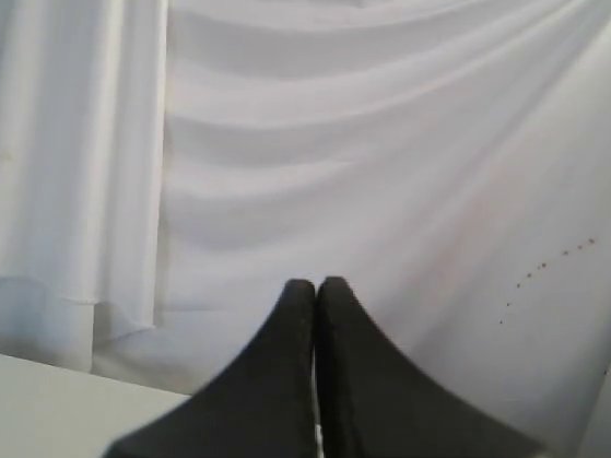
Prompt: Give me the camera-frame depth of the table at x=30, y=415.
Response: 645 millimetres

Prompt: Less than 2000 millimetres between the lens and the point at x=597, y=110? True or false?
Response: true

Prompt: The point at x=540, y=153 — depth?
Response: 848 millimetres

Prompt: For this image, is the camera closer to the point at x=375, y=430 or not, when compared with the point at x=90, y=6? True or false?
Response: true

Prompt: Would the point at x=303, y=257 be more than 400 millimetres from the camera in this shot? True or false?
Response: true

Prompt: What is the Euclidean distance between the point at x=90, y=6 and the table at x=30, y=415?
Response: 557 millimetres

